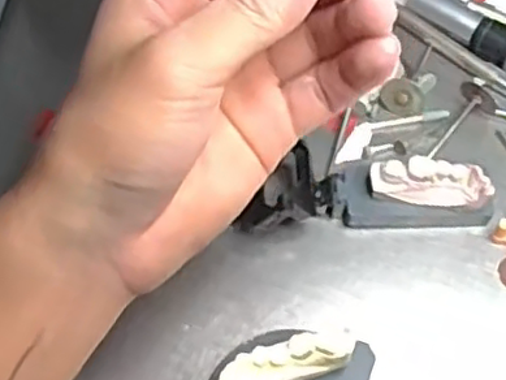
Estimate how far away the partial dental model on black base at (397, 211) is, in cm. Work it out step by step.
Endpoints: (337, 195), (493, 195)
Physical size ≈ 6.7 cm
Size in pixels = 493 − 337 = 156 px
Focal length ≈ 780 px
Depth = focal length × physical size ÷ size in pixels = 780 × 6.7 ÷ 156 = 33.5 cm
